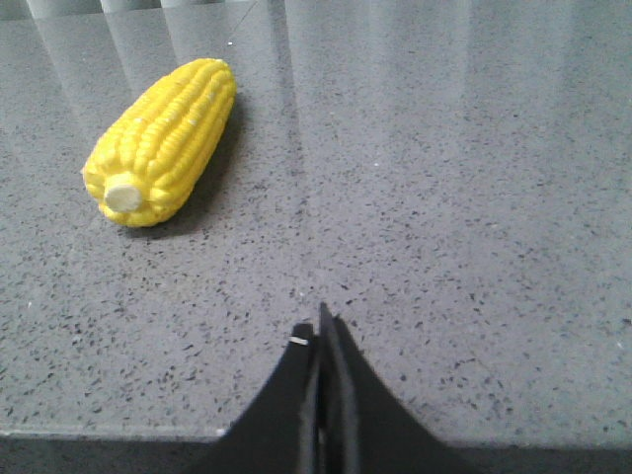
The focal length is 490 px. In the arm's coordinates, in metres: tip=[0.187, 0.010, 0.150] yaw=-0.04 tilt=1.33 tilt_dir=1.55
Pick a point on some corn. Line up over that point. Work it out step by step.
Corn: pixel (143, 168)
Spot straight below the gripper: (343, 457)
Error right in the image: about -0.078 m
Error up in the image: about 0.113 m
Image right, in the arm's axes = (cos(yaw), sin(yaw)) = (cos(-0.04), sin(-0.04)) = (0.999, -0.040)
Image up, in the arm's axes = (-sin(yaw), cos(yaw)) = (0.040, 0.999)
Move = error right * image right + error up * image up = -0.078 * (0.999, -0.040) + 0.113 * (0.040, 0.999) = (-0.073, 0.116) m
Goal = tip + move = (0.187, 0.010) + (-0.073, 0.116) = (0.114, 0.126) m
Length of the move = sqrt((-0.073)^2 + 0.116^2) = 0.137 m
Lined up to begin with (within 0.02 m)? 0.137 >= 0.02, so no
